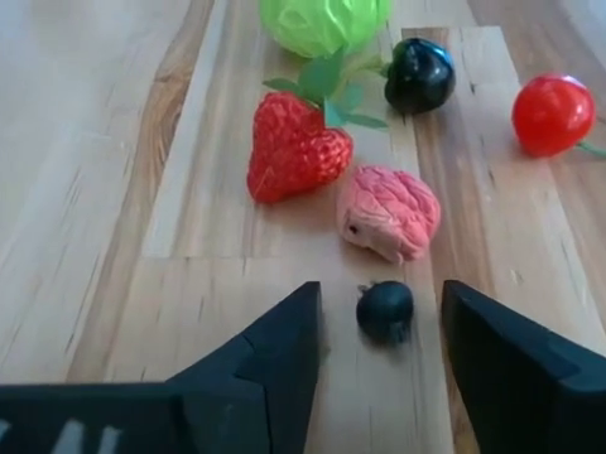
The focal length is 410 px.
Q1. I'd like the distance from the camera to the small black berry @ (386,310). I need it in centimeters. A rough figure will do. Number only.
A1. 10

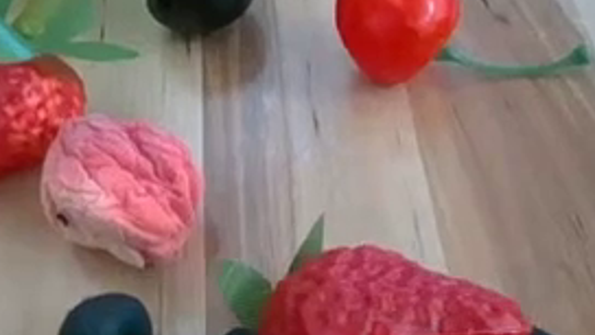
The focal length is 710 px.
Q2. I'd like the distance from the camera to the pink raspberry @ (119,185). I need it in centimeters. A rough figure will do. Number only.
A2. 12

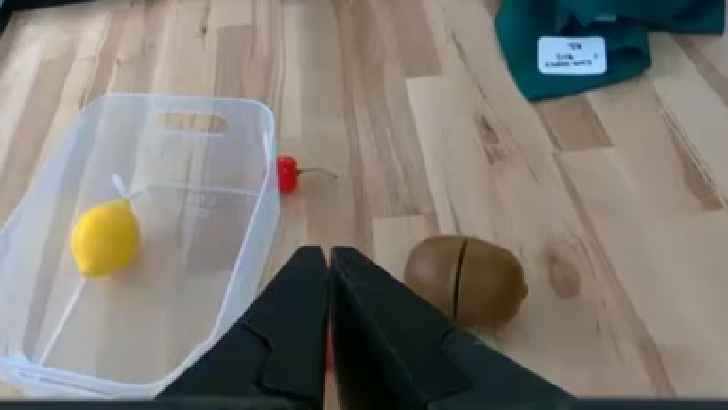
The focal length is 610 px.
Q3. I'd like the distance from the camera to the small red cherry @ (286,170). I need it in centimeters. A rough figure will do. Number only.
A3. 45

